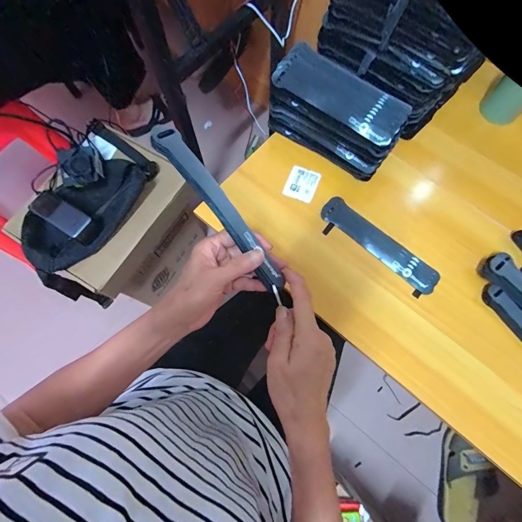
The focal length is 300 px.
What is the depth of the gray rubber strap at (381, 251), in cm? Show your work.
Opposite edges: (322, 208), (433, 292)
Actual size: about 21.4 cm
Apparent size = sqrt((433 - 322)^2 + (292 - 208)^2) = 139 px
Distance from the camera = focal length * actual size / apparent size = 300 * 21.4 / 139 = 46.2 cm
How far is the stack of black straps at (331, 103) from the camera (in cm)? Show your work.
Opposite edges: (271, 74), (392, 147)
Actual size: about 22.7 cm
Apparent size = sqrt((392 - 271)^2 + (147 - 74)^2) = 141 px
Distance from the camera = focal length * actual size / apparent size = 300 * 22.7 / 141 = 48.3 cm
